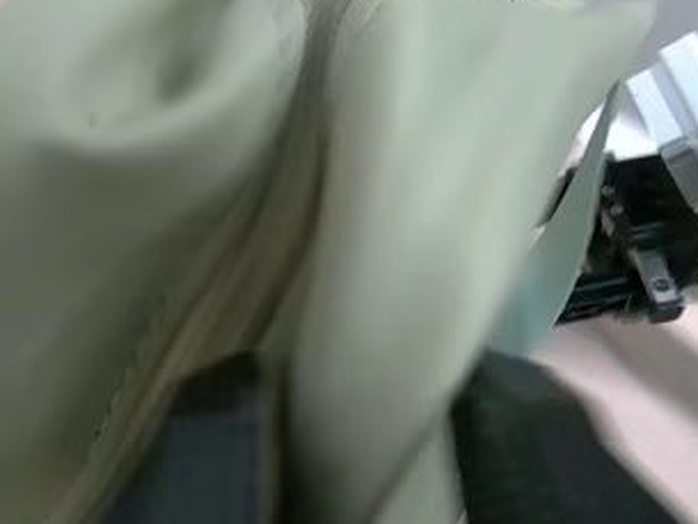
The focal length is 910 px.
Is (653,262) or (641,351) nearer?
(653,262)

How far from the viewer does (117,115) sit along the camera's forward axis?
88 mm

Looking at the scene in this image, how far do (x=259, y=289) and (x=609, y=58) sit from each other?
47 millimetres

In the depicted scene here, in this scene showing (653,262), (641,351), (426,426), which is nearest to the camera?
(426,426)

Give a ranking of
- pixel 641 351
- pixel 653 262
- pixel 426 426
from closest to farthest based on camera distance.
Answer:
pixel 426 426 < pixel 653 262 < pixel 641 351

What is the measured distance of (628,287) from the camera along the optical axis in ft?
1.061

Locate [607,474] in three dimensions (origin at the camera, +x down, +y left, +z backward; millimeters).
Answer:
(17, -20, -71)

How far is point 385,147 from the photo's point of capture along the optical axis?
0.286 feet

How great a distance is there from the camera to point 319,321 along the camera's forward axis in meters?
0.081

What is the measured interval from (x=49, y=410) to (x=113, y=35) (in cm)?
4.3

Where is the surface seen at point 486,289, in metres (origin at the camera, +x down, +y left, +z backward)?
(0.003, -0.012, -0.083)

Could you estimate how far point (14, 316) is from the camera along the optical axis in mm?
91

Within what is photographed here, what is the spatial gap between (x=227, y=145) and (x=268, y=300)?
0.018 metres

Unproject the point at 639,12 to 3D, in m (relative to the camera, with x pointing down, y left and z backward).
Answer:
(-0.029, -0.033, -0.110)

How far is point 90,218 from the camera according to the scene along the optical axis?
8.8 cm

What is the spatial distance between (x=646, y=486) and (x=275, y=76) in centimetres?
5.2

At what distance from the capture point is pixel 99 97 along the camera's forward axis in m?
0.088

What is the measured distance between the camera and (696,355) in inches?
18.87

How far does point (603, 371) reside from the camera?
422 mm

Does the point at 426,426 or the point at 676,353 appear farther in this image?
the point at 676,353

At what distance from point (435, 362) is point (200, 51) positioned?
0.136 ft

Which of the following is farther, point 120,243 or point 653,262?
point 653,262
